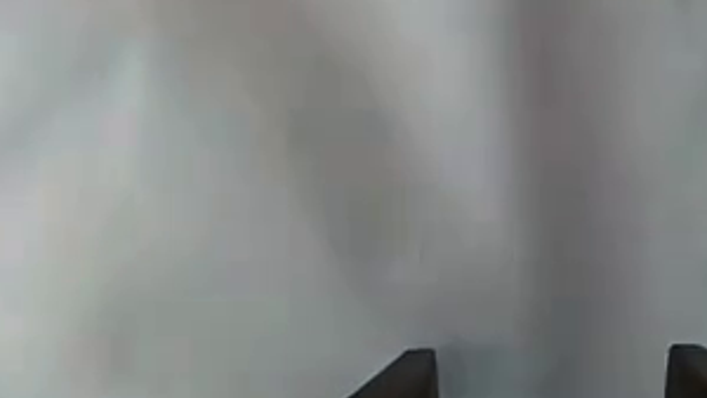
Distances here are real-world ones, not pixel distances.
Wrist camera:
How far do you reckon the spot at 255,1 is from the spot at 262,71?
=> The spot at 255,1 and the spot at 262,71 sit about 1.2 centimeters from each other.
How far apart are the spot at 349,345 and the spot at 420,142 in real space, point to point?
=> The spot at 420,142 lies at a distance from the spot at 349,345 of about 3.7 centimeters.
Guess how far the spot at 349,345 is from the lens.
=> The distance between the camera and the spot at 349,345 comes out to 13.2 centimeters.
